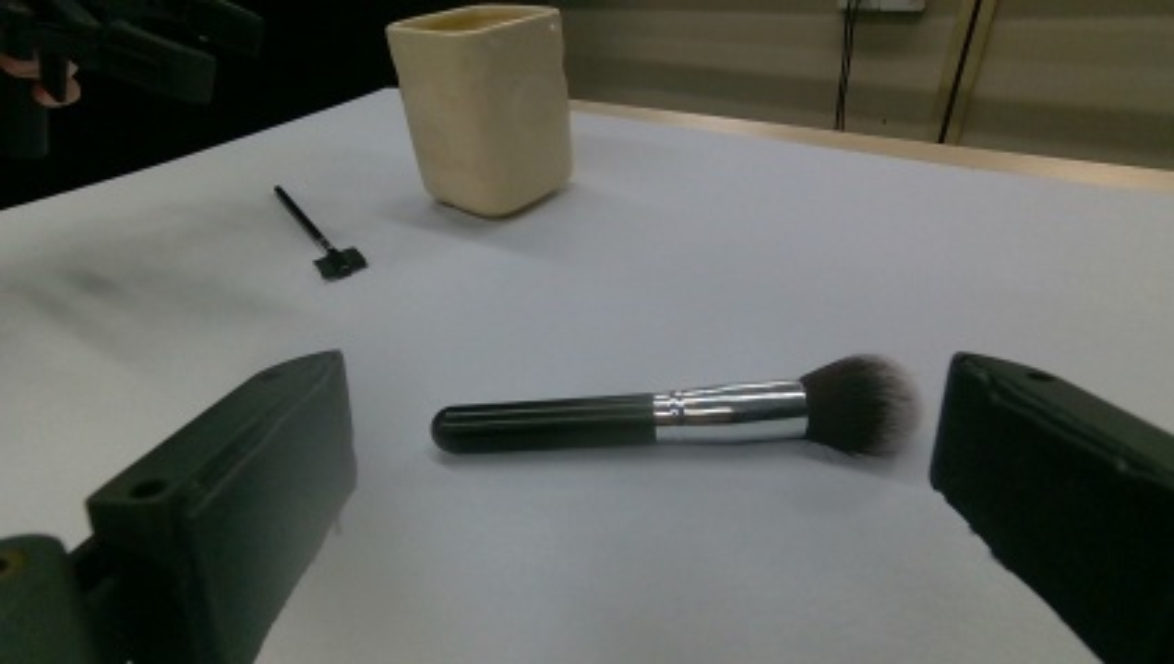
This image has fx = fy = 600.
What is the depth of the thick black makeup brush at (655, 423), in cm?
19.8
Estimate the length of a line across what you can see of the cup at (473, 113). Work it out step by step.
Actual size ≈ 9.7 cm
Edges: (407, 127), (565, 95)
Apparent size = √((565 - 407)² + (127 - 95)²) = 161 px
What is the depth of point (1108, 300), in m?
0.257
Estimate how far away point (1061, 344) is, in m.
0.237
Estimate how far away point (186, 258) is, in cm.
36.4
